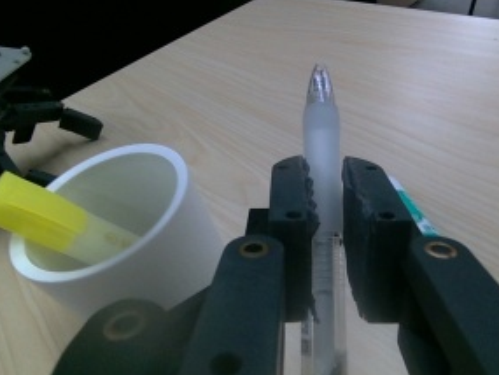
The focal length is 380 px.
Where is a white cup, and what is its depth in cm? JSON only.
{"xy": [149, 246], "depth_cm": 15.7}
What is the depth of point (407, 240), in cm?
7.6
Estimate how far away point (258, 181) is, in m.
0.31
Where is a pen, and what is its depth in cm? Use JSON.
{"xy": [321, 144], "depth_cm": 10.7}
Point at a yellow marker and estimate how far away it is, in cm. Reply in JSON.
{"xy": [51, 216], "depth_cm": 17.5}
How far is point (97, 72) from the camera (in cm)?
92.5
